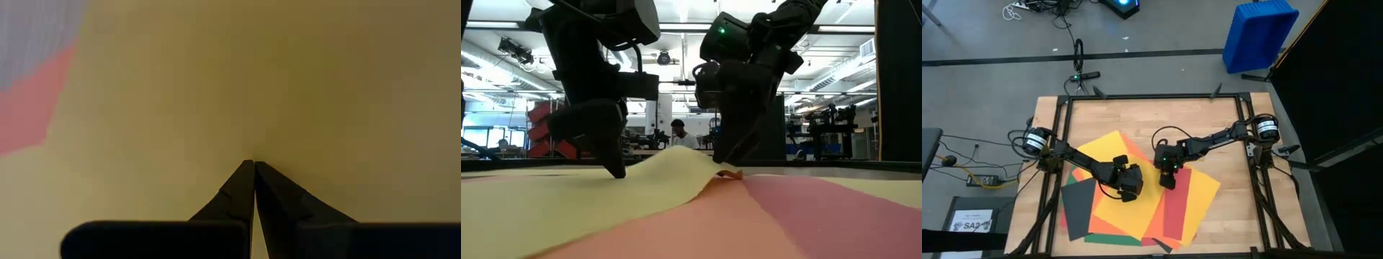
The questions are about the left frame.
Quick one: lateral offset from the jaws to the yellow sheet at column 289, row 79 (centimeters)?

Right: 1.4 centimeters

